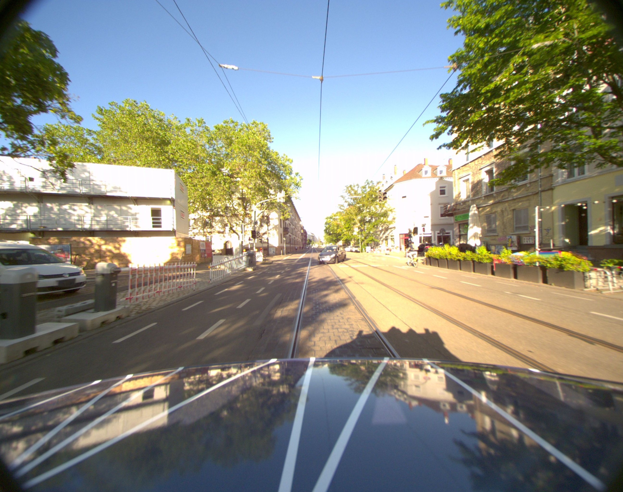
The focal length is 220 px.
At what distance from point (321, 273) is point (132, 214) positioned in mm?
17731

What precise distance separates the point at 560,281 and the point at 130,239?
25589 millimetres

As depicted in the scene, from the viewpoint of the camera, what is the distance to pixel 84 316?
5.00m

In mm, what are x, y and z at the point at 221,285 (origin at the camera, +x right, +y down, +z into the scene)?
(-4420, 1801, 10654)

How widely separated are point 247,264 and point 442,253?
514 inches

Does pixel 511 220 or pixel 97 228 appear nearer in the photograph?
pixel 511 220

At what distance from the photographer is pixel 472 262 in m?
11.2

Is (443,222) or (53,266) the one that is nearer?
(53,266)

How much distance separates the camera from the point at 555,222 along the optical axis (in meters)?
13.2

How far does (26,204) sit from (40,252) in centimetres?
1568

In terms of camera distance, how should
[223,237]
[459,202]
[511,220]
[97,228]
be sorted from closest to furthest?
[511,220]
[97,228]
[459,202]
[223,237]

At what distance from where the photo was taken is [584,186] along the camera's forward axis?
11.7 meters

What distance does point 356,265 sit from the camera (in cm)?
1725

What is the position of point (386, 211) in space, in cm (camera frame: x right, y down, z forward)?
(1458, -727, 4301)

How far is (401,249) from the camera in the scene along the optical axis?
38157mm

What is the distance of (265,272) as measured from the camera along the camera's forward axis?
50.2 feet

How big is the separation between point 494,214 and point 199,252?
89.3 feet

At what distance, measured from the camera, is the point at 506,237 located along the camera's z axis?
1657cm

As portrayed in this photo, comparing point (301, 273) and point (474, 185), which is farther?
point (474, 185)

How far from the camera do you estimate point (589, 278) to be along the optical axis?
6839 mm

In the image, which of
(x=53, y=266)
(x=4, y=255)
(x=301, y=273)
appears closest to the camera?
(x=4, y=255)

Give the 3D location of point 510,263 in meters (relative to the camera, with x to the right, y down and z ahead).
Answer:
(8.19, 0.64, 9.07)

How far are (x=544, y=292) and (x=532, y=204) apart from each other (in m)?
11.2
